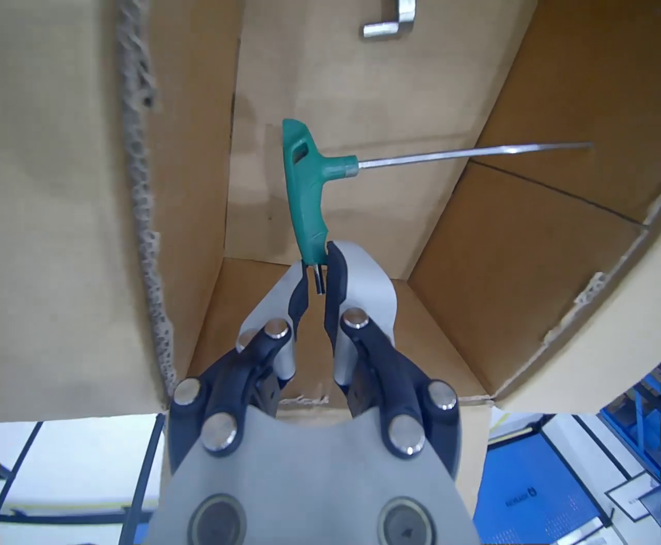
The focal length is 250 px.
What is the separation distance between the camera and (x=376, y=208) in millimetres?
246

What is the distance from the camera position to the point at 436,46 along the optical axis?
177mm

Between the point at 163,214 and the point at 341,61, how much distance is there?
174 mm

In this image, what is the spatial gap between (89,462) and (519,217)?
263.5 centimetres

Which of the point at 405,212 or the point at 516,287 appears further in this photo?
the point at 405,212

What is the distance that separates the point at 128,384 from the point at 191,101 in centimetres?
11.9

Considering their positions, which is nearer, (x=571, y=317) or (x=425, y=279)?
(x=571, y=317)

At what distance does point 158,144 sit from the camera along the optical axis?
0.072 metres

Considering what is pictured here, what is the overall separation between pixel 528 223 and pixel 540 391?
12.9cm

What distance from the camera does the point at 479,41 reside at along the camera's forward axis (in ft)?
0.585

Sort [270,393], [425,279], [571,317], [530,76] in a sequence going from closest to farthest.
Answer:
[270,393] → [571,317] → [530,76] → [425,279]

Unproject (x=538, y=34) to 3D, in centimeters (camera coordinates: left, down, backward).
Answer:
(-16.5, -17.5, -16.4)

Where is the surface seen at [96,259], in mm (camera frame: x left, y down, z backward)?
(66, -1, -68)

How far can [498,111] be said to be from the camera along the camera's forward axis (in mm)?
205

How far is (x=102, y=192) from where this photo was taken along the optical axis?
61 mm

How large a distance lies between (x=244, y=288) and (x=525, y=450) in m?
3.429

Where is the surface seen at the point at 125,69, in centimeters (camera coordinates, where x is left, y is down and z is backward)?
(4.5, -4.4, -5.2)

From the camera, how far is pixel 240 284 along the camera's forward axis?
0.227 meters

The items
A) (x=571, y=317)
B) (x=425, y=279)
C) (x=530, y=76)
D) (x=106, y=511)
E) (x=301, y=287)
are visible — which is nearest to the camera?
(x=301, y=287)

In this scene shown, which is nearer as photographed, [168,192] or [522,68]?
[168,192]

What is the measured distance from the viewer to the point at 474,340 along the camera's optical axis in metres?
0.209

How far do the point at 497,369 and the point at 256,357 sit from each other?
0.652 ft

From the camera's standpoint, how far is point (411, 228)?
26.6 cm
